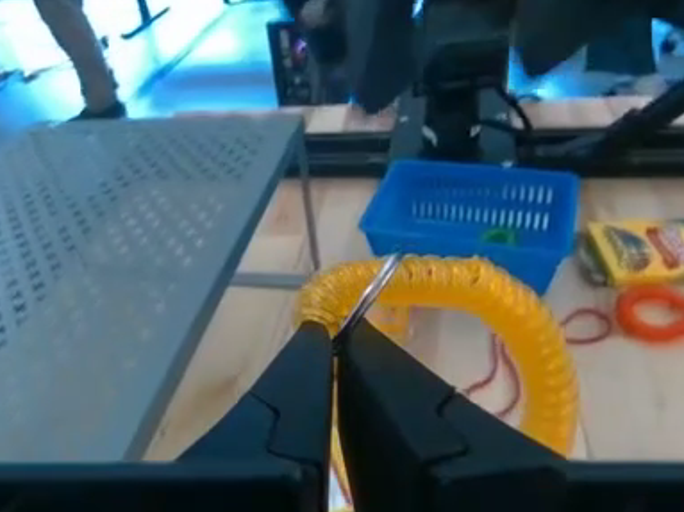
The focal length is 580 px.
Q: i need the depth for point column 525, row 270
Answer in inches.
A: About 17.2 in from the camera.
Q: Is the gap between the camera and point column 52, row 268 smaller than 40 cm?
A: Yep
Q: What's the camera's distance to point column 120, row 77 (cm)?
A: It's roughly 327.7 cm from the lens.
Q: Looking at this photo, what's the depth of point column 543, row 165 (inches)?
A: 23.2 in or so.
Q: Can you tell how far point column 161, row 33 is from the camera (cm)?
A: Close to 386.9 cm.
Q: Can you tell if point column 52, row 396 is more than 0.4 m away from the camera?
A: Nope
